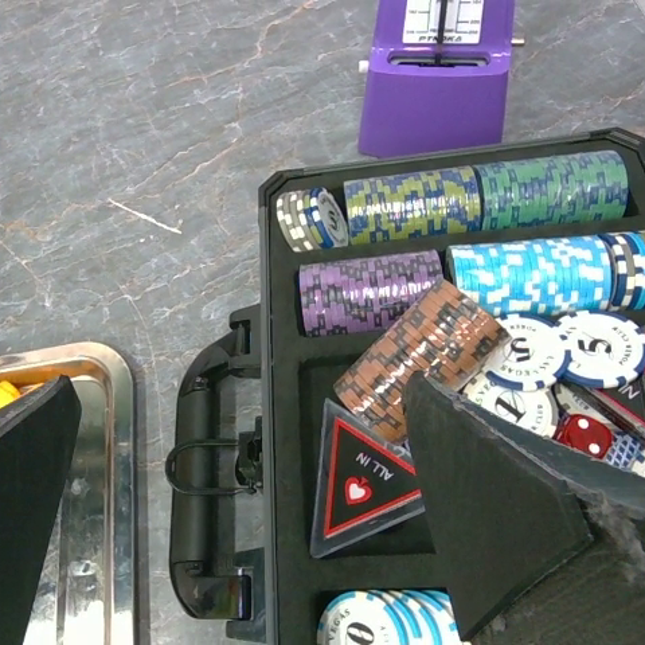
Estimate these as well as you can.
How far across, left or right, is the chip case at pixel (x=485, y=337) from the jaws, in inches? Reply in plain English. To line the gripper up with the chip case at pixel (x=485, y=337), it needs to move 3.9 inches right.
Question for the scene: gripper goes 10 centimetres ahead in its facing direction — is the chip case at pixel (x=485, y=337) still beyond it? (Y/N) N
